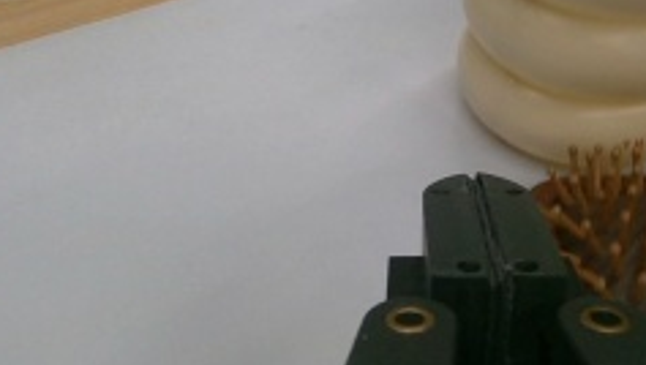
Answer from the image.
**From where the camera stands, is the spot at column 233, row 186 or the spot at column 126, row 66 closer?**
the spot at column 233, row 186

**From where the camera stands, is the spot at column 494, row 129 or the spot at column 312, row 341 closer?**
the spot at column 312, row 341

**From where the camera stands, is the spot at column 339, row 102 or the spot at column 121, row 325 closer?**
the spot at column 121, row 325

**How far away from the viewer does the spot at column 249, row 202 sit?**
about 227 mm

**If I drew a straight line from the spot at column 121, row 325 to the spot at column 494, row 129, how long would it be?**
about 148 mm

